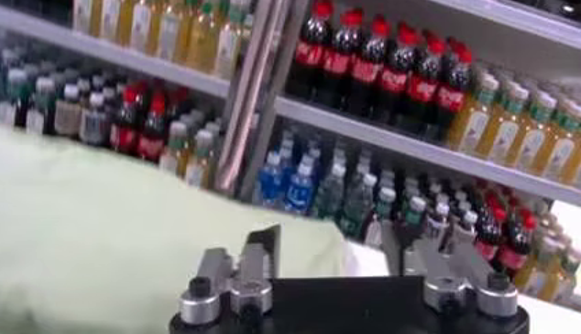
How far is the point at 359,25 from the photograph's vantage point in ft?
3.44

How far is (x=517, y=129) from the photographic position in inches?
40.69

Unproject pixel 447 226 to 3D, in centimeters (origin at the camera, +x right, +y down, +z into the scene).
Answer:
(39.4, 14.9, 112.0)

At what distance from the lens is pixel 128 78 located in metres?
1.36

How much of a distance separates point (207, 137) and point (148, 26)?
298mm

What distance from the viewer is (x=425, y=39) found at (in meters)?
1.13

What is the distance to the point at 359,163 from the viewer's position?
48.05 inches

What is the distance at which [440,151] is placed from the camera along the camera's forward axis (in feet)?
3.46

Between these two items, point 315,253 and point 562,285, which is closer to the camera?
point 315,253

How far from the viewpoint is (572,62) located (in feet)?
4.18

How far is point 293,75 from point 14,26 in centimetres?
68.1

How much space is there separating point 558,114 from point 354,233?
1.892 feet

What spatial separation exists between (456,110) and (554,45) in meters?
0.48

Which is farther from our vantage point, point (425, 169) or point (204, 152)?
point (425, 169)

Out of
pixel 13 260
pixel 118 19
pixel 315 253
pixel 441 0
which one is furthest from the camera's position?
pixel 118 19

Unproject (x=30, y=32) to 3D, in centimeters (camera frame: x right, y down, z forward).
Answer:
(-62.1, -32.5, 111.5)

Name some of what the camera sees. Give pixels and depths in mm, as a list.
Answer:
- shirt [44,232]: 305 mm

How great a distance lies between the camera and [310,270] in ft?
1.12
